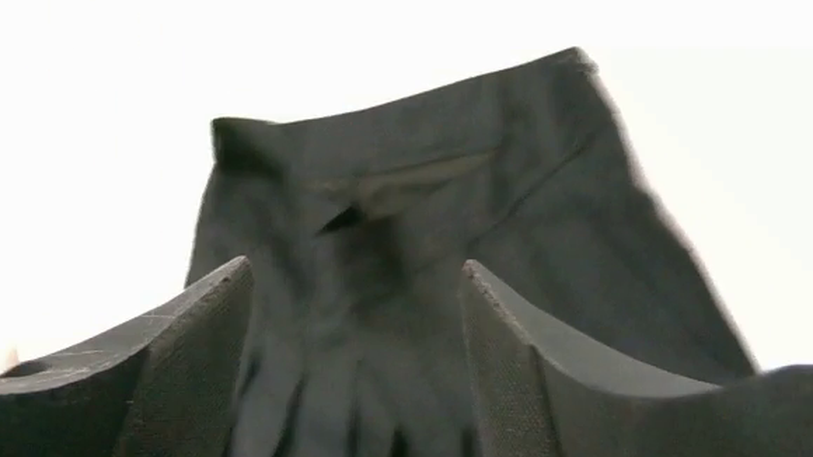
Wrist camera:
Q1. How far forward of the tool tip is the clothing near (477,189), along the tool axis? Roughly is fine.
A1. Roughly 4 inches.

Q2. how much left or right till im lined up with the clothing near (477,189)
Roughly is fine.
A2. Right: 2 inches.

